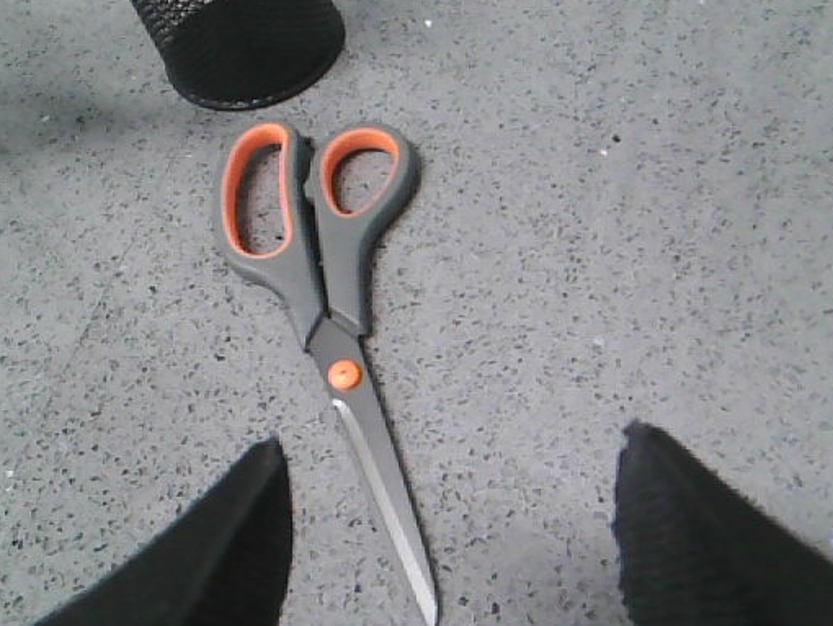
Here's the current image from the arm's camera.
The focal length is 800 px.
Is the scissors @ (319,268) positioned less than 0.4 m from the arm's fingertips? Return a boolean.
True

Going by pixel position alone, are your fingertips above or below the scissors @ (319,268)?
Below

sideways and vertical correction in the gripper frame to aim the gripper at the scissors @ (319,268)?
Left: 0.048 m, down: 0.027 m

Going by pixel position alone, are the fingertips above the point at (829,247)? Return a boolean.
False

